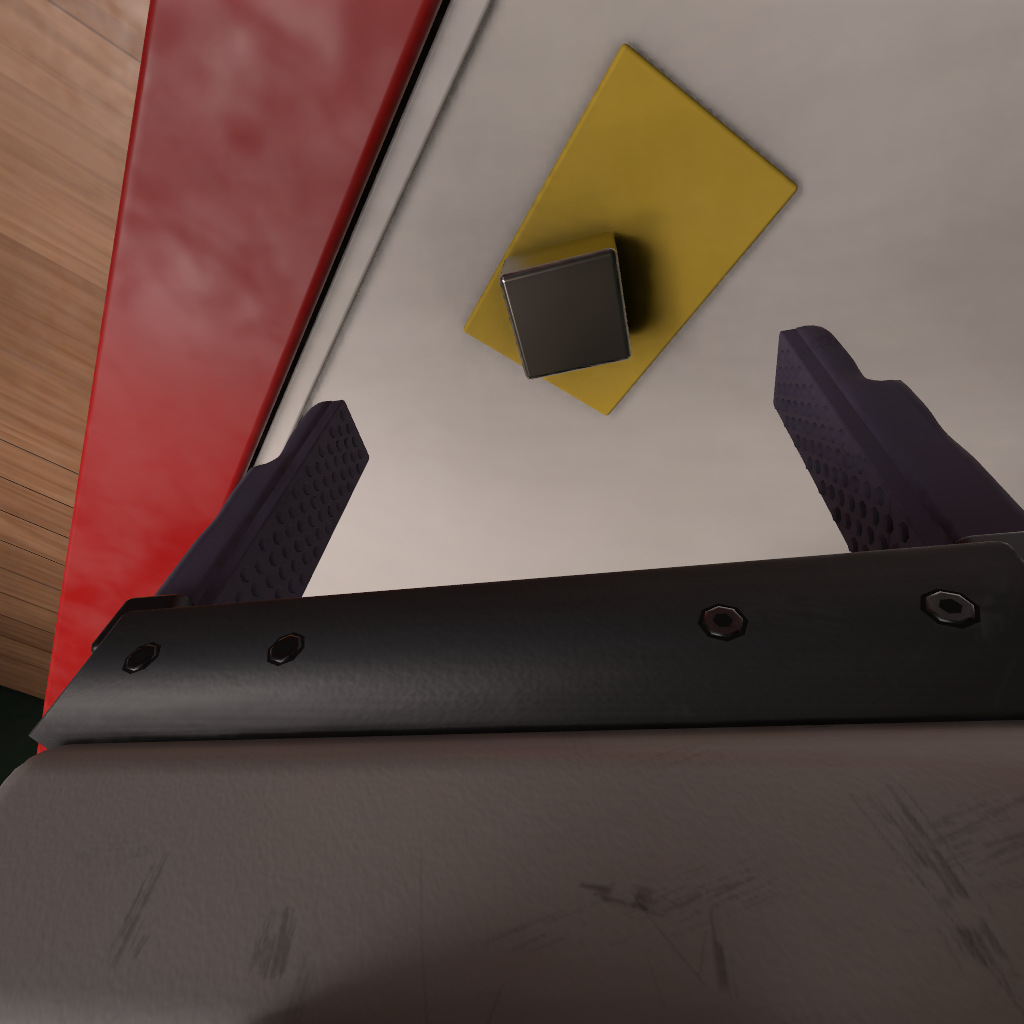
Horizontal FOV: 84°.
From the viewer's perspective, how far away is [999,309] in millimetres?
259

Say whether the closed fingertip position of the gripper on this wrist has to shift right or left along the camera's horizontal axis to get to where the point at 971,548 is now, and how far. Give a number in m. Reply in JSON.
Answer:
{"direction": "right", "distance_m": 0.037}

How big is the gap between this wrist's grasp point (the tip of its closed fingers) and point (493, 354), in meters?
0.156

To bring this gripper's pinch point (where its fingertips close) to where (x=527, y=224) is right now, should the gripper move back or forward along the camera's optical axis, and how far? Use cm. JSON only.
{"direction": "forward", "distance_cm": 9.9}

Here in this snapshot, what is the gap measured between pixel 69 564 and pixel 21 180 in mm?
1001

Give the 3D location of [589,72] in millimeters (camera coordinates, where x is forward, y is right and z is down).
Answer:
(216, 30, -168)

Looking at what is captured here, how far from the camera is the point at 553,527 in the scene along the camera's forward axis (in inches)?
14.54

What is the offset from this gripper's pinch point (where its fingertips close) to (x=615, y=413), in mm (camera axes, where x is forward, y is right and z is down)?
(161, 47, -25)

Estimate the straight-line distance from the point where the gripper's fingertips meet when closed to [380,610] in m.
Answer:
0.094

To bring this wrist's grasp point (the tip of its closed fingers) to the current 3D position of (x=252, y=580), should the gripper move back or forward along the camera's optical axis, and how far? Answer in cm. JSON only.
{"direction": "back", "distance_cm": 4.0}

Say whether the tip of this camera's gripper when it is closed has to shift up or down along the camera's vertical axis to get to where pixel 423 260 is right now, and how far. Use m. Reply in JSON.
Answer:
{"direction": "up", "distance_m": 0.089}

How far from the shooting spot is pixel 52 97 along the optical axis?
90.7 cm

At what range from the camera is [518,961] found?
4.0 cm

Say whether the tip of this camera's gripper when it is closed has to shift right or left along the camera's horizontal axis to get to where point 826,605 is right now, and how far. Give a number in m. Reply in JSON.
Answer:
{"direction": "right", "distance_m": 0.022}

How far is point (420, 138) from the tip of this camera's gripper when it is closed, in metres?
0.156

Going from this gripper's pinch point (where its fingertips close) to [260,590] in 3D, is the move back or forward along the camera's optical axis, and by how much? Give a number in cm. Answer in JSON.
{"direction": "back", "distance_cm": 3.9}

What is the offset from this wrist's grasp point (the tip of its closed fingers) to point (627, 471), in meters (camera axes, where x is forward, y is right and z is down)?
(0.186, 0.058, 0.005)

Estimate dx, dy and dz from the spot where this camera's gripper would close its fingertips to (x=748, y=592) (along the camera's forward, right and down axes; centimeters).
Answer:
(-8.9, 1.5, 3.8)

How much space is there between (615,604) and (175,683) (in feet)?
0.175

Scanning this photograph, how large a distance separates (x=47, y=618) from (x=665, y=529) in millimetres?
2245
